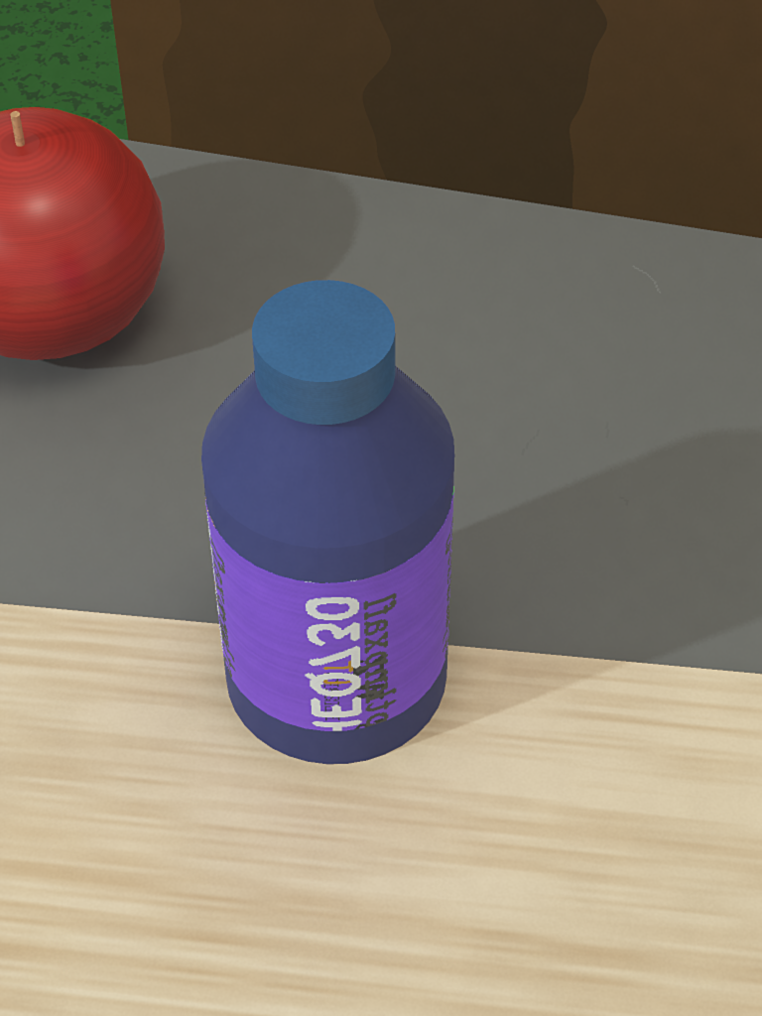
Input: Quick one: is the bottle under 120 mm wide? Reply YES or NO.
Output: YES
Input: At what distance from the camera does the bottle appear (millimetres)?
Output: ~432 mm
